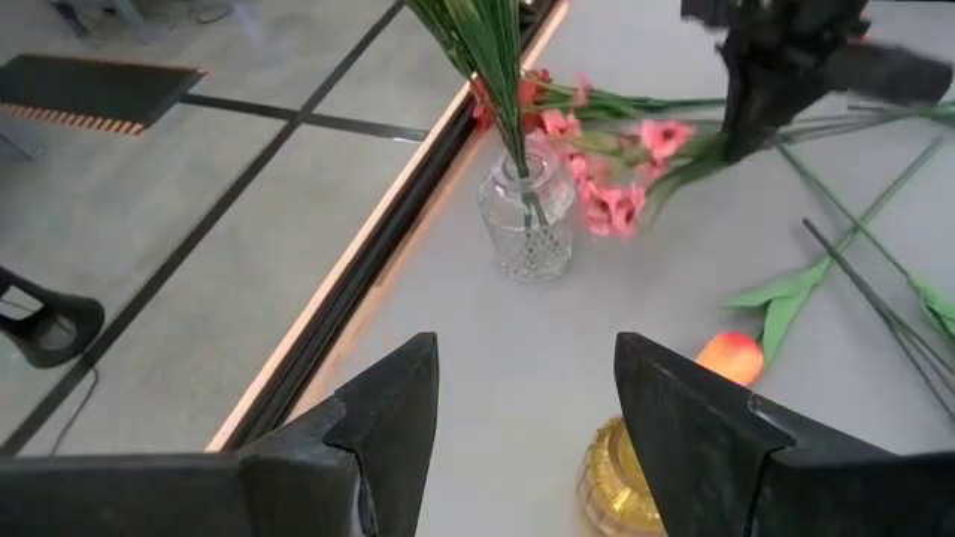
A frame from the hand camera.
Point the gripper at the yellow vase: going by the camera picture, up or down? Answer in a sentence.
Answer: That's a move down.
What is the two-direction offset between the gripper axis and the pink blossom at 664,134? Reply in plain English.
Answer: 0.132 m to the right and 0.029 m up to line up with the pink blossom at 664,134.
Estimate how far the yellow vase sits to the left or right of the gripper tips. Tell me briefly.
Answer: Maybe 0.053 m to the right.
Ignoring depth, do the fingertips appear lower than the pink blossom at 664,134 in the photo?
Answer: Yes.
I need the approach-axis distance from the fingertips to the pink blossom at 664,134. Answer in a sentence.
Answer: It's 0.296 m.
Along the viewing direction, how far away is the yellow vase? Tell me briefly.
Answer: About 0.220 m.
